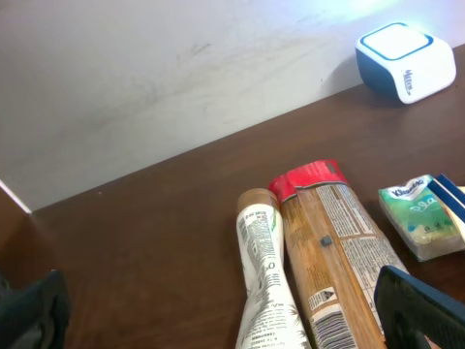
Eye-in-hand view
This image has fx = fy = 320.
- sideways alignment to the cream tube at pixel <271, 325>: right: 0.034 meters
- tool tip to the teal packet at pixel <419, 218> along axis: 0.147 meters
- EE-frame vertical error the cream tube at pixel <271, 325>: down: 0.119 meters
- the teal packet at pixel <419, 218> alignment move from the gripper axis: right: 0.164 meters, then down: 0.075 meters
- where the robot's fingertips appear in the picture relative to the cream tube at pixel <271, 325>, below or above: above
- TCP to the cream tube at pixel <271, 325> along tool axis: 0.081 meters
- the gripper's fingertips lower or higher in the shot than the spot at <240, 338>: higher
